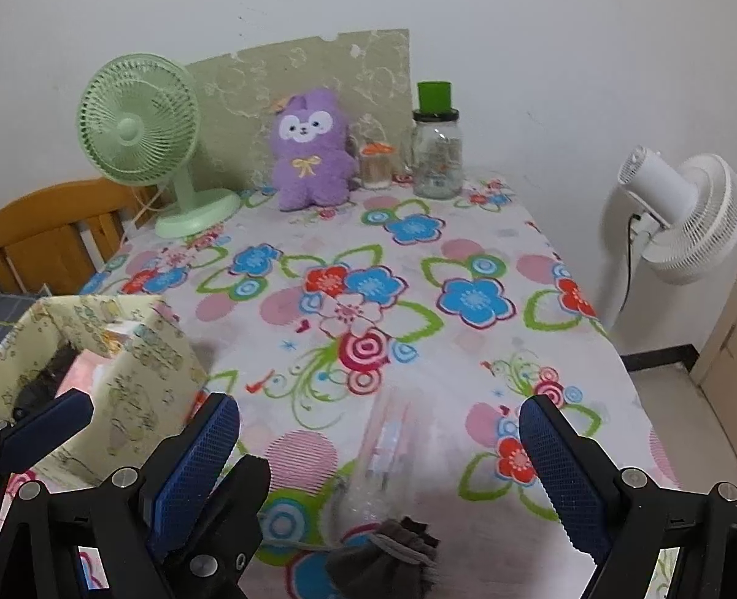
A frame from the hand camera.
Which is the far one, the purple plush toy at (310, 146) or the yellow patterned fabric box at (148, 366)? It's the purple plush toy.
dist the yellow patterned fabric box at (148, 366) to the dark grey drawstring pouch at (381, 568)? It comes to 205 millimetres.
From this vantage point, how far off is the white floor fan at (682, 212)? Roughly 510 millimetres from the viewpoint.
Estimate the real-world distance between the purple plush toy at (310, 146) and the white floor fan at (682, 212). It comes to 684 millimetres.
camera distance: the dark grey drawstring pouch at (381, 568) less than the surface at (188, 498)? no
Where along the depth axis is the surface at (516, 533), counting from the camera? Maybe 190 millimetres.
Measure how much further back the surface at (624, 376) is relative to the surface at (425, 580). Around 115 millimetres deeper.
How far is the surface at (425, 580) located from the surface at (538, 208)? Around 755 millimetres.
